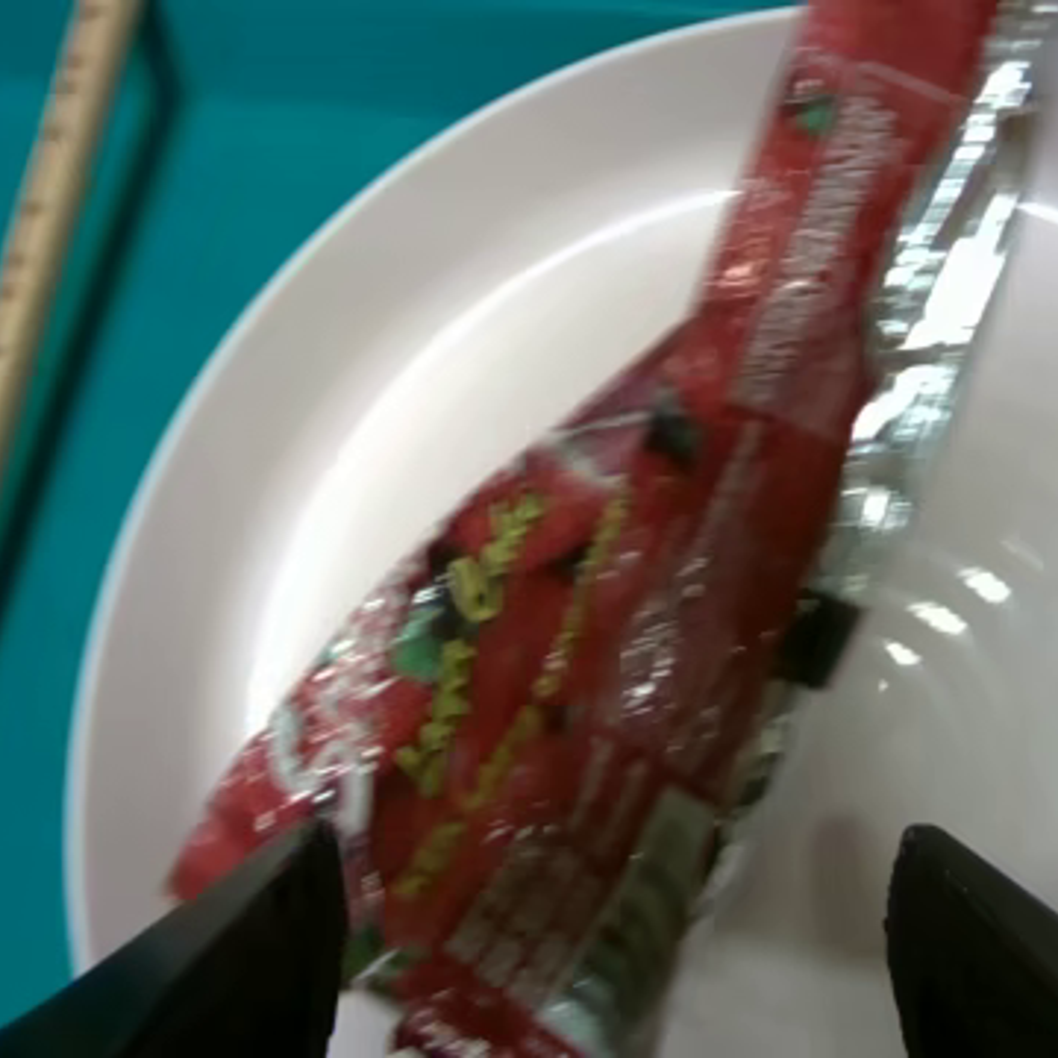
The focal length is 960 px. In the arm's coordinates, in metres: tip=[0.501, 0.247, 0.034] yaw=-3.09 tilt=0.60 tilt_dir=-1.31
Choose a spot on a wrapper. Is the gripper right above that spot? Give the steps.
Wrapper: at (524, 733)
Going straight down, the gripper lands at: (628, 850)
Gap right in the image ≈ -0.012 m
Gap up in the image ≈ 0.013 m
Image right, in the arm's axes = (cos(yaw), sin(yaw)) = (cos(-3.09), sin(-3.09)) = (-0.999, -0.052)
Image up, in the arm's axes = (-sin(yaw), cos(yaw)) = (0.052, -0.999)
Move = gap right · image right + gap up · image up = -0.012 · (-0.999, -0.052) + 0.013 · (0.052, -0.999) = (0.013, -0.012) m
Goal = tip + move = (0.501, 0.247) + (0.013, -0.012) = (0.514, 0.235) m
Length of the move = √(0.013² + (-0.012)²) = 0.018 m
Lined up (within 0.02 m)? 0.018 < 0.02, so yes
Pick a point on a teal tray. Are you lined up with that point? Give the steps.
Teal tray: at (283, 89)
Going straight down, the gripper lands at: (628, 850)
Gap right in the image ≈ -0.057 m
Gap up in the image ≈ 0.111 m
Image right, in the arm's axes = (cos(yaw), sin(yaw)) = (cos(-3.09), sin(-3.09)) = (-0.999, -0.052)
Image up, in the arm's axes = (-sin(yaw), cos(yaw)) = (0.052, -0.999)
Move = gap right · image right + gap up · image up = -0.057 · (-0.999, -0.052) + 0.111 · (0.052, -0.999) = (0.063, -0.108) m
Goal = tip + move = (0.501, 0.247) + (0.063, -0.108) = (0.564, 0.139) m
Length of the move = √(0.063² + (-0.108)²) = 0.125 m
Lined up (within 0.02 m)? 0.125 ≥ 0.02, so no
